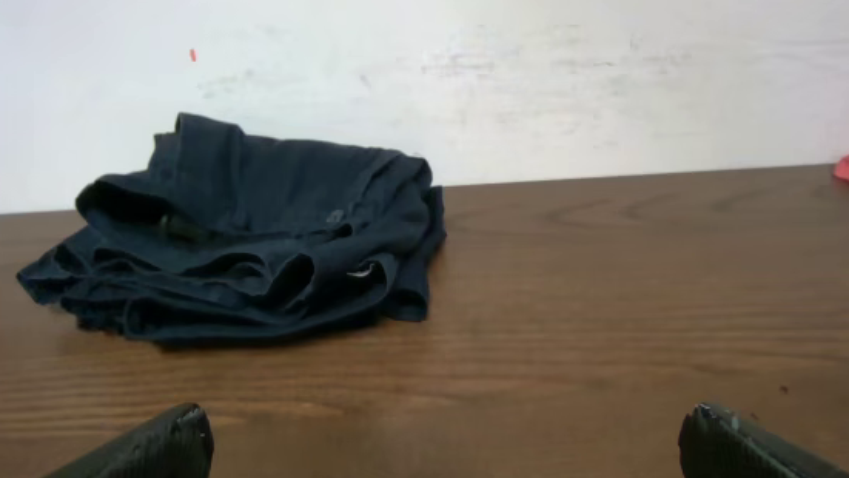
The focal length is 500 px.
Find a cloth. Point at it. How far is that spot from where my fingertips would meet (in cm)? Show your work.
Where the fingertips would meet: pixel (444, 431), depth: about 9.5 cm
Cloth: pixel (196, 239), depth: about 39.6 cm
Ahead = object depth - fingertip depth = 39.6 - 9.5 = 30.1 cm
Right of the fingertips: about -20.0 cm
Down from the fingertips: about -4.5 cm
Total distance = sqrt(ahead^2 + right^2 + down^2) = sqrt(30.1^2 + (-20.0)^2 + (-4.5)^2) = 36.4 cm
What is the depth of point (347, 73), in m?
0.547
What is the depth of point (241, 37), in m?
0.519
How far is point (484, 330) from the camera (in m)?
0.385
